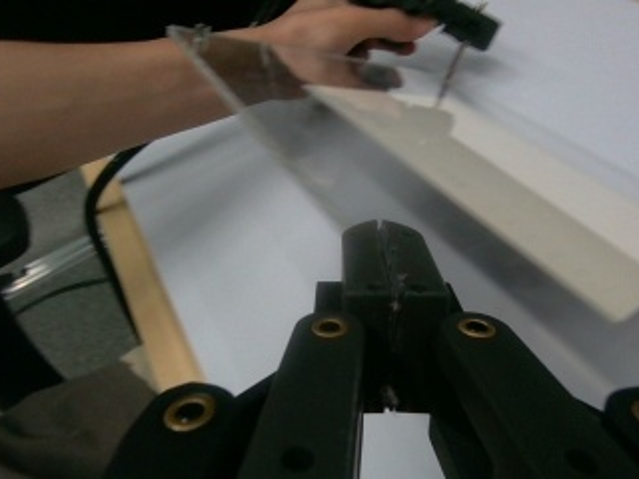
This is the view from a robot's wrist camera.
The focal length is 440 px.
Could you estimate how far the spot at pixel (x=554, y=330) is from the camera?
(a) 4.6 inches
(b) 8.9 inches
b
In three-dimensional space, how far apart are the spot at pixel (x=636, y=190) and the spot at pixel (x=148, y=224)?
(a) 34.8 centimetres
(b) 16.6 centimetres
a
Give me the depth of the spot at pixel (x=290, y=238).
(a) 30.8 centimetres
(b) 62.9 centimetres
a
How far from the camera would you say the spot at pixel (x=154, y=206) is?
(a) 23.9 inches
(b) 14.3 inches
b
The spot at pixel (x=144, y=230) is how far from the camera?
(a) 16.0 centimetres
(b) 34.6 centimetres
b
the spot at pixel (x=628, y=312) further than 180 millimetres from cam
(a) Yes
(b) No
a
